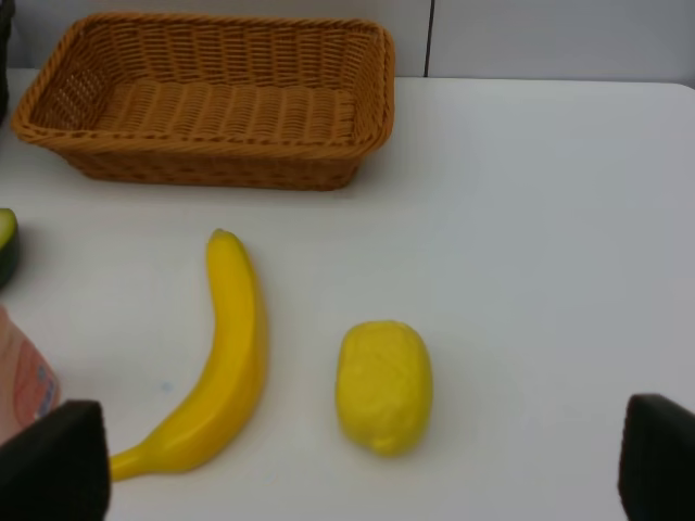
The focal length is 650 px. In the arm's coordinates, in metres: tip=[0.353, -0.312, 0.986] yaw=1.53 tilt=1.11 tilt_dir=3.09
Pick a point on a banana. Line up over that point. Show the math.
Banana: pixel (218, 407)
Going straight down, the gripper lands: below the image
Offset right in the image ≈ -0.073 m
Offset up in the image ≈ 0.135 m
Image right, in the arm's axes = (cos(yaw), sin(yaw)) = (cos(1.53), sin(1.53)) = (0.041, 0.999)
Image up, in the arm's axes = (-sin(yaw), cos(yaw)) = (-0.999, 0.041)
Move = offset right * image right + offset up * image up = -0.073 * (0.041, 0.999) + 0.135 * (-0.999, 0.041) = (-0.138, -0.067) m
New position = tip + move = (0.353, -0.312) + (-0.138, -0.067) = (0.215, -0.379) m
Length of the move = sqrt((-0.138)^2 + (-0.067)^2) = 0.153 m
Already lined up (within 0.02 m)? 0.153 >= 0.02, so no
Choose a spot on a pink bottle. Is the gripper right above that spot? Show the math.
Pink bottle: pixel (29, 391)
Going straight down, the gripper lands: below the image
Offset right in the image ≈ -0.185 m
Offset up in the image ≈ 0.146 m
Image right, in the arm's axes = (cos(yaw), sin(yaw)) = (cos(1.53), sin(1.53)) = (0.041, 0.999)
Image up, in the arm's axes = (-sin(yaw), cos(yaw)) = (-0.999, 0.041)
Move = offset right * image right + offset up * image up = -0.185 * (0.041, 0.999) + 0.146 * (-0.999, 0.041) = (-0.153, -0.179) m
New position = tip + move = (0.353, -0.312) + (-0.153, -0.179) = (0.200, -0.491) m
Length of the move = sqrt((-0.153)^2 + (-0.179)^2) = 0.235 m
Lined up (within 0.02 m)? 0.235 >= 0.02, so no
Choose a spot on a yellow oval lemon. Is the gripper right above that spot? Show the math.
Yellow oval lemon: pixel (384, 371)
Going straight down, the gripper lands: below the image
Offset right in the image ≈ 0.023 m
Offset up in the image ≈ 0.143 m
Image right, in the arm's axes = (cos(yaw), sin(yaw)) = (cos(1.53), sin(1.53)) = (0.041, 0.999)
Image up, in the arm's axes = (-sin(yaw), cos(yaw)) = (-0.999, 0.041)
Move = offset right * image right + offset up * image up = 0.023 * (0.041, 0.999) + 0.143 * (-0.999, 0.041) = (-0.142, 0.029) m
New position = tip + move = (0.353, -0.312) + (-0.142, 0.029) = (0.211, -0.283) m
Length of the move = sqrt((-0.142)^2 + 0.029^2) = 0.145 m
Lined up (within 0.02 m)? 0.145 >= 0.02, so no
